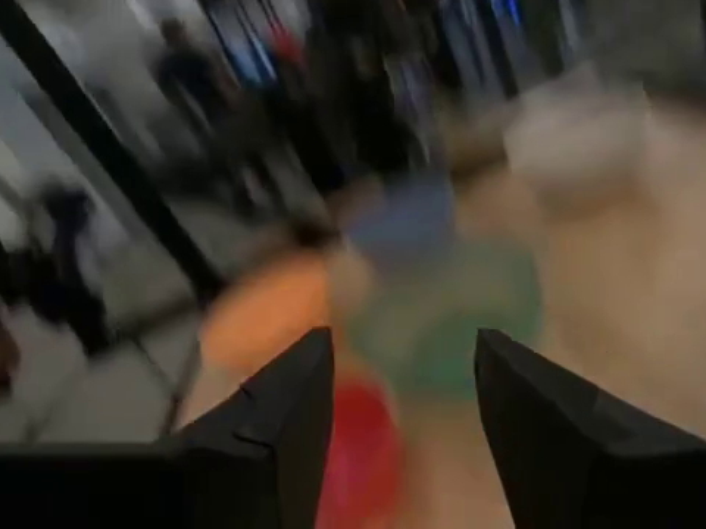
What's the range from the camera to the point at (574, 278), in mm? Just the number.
408

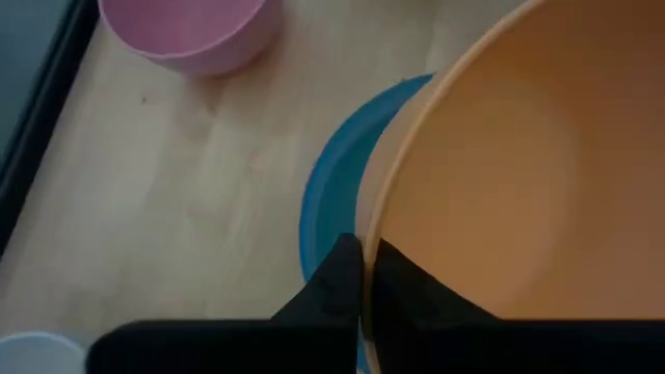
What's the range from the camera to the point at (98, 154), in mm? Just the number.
318

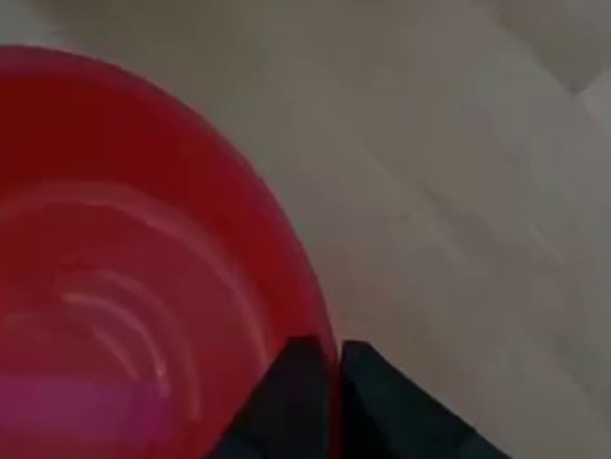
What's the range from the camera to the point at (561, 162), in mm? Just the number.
170

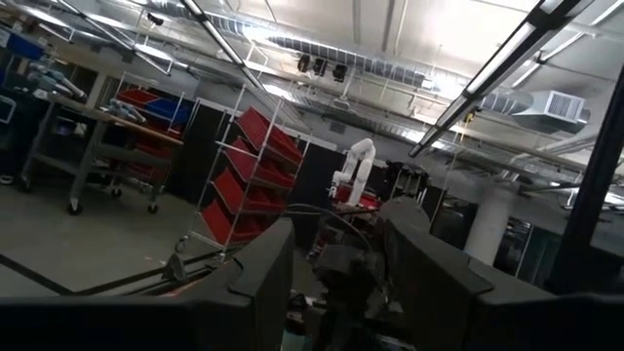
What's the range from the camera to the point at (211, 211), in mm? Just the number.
3210

